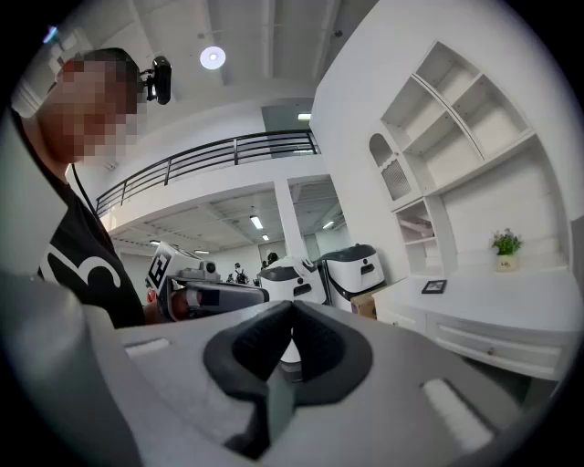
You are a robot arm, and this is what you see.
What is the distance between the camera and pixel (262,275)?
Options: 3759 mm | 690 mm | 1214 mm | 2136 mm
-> 1214 mm
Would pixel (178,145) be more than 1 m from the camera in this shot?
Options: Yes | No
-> Yes
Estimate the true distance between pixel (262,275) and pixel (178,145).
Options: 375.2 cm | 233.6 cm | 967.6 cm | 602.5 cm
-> 375.2 cm
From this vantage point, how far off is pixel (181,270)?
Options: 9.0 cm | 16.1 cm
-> 16.1 cm
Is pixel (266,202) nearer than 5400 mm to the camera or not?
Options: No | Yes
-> Yes
